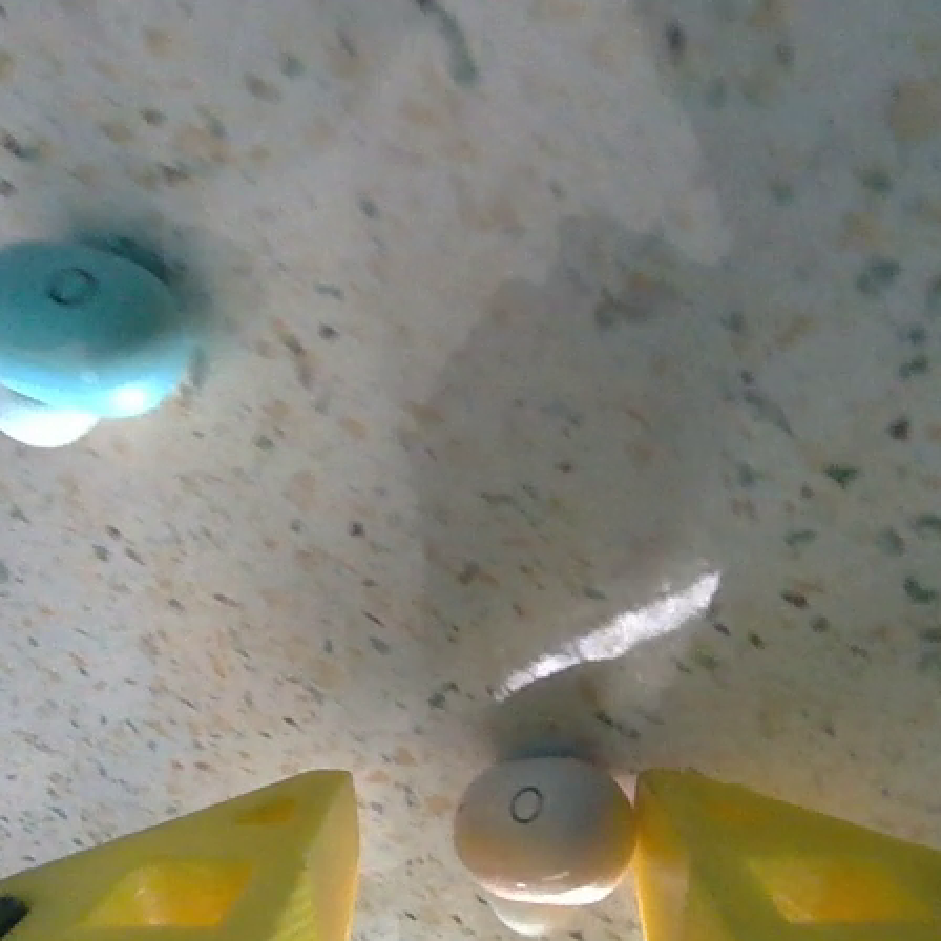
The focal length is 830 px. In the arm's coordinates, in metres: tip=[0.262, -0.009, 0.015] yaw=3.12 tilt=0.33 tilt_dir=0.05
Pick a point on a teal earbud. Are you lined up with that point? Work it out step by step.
Teal earbud: pixel (74, 335)
Spot straight below the gripper: (494, 811)
Offset right in the picture ≈ -0.037 m
Offset up in the picture ≈ 0.054 m
Picture right, in the arm's axes = (cos(yaw), sin(yaw)) = (cos(3.12), sin(3.12)) = (-1.000, 0.022)
Picture up, in the arm's axes = (-sin(yaw), cos(yaw)) = (-0.022, -1.000)
Move = offset right × picture right + offset up × picture up = -0.037 × (-1.000, 0.022) + 0.054 × (-0.022, -1.000) = (0.036, -0.055) m
Goal = tip + move = (0.262, -0.009) + (0.036, -0.055) = (0.298, -0.064) m
Distance to move = √(0.036² + (-0.055)²) = 0.066 m
Lined up (within 0.02 m)? 0.066 ≥ 0.02, so no
